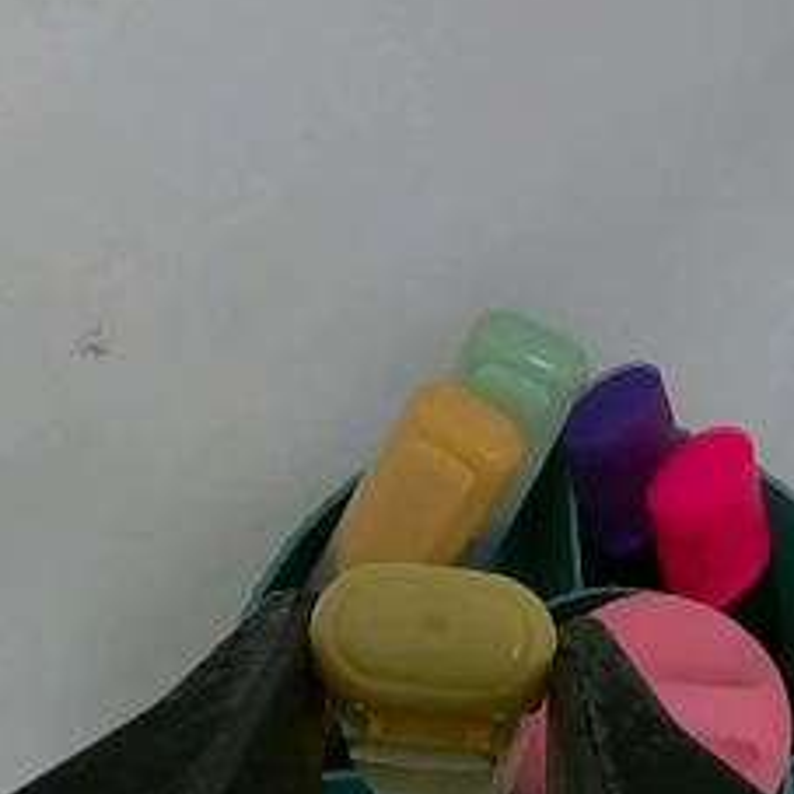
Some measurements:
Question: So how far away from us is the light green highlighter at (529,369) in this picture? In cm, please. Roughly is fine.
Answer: It's 25 centimeters away.

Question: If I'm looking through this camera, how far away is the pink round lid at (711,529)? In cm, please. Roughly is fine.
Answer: 27 centimeters or so.

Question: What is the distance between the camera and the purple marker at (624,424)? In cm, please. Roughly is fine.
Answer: Somewhere near 27 centimeters.

